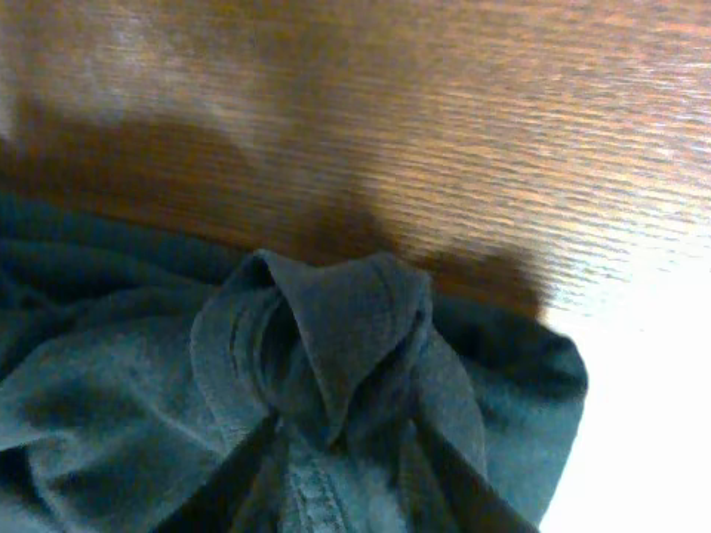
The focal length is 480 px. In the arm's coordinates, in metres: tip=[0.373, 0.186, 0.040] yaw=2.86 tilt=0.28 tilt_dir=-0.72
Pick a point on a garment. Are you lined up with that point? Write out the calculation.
Garment: at (317, 333)
Spot straight below the gripper: (342, 441)
Error right in the image ≈ -0.004 m
Error up in the image ≈ 0.023 m
Image right, in the arm's axes = (cos(yaw), sin(yaw)) = (cos(2.86), sin(2.86)) = (-0.961, 0.278)
Image up, in the arm's axes = (-sin(yaw), cos(yaw)) = (-0.278, -0.961)
Move = error right * image right + error up * image up = -0.004 * (-0.961, 0.278) + 0.023 * (-0.278, -0.961) = (-0.003, -0.023) m
Goal = tip + move = (0.373, 0.186) + (-0.003, -0.023) = (0.370, 0.163) m
Distance to move = sqrt((-0.003)^2 + (-0.023)^2) = 0.023 m
Lined up (within 0.02 m)? 0.023 >= 0.02, so no
